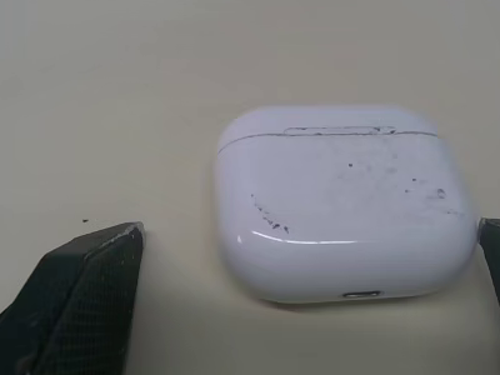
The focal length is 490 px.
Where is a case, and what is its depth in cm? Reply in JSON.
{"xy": [341, 201], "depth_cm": 9.3}
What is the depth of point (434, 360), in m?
0.093
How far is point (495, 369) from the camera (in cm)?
9.4
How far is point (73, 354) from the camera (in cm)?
6.6
